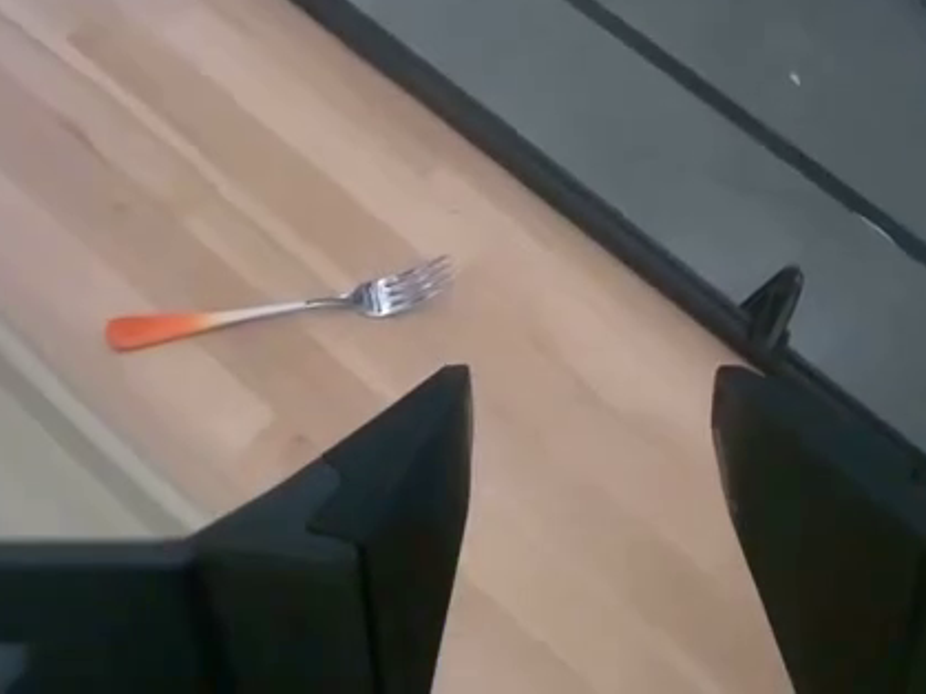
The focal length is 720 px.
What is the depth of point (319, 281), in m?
0.46
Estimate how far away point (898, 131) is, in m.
2.17
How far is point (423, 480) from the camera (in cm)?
8.4
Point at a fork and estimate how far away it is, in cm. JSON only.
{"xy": [281, 308], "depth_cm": 44.1}
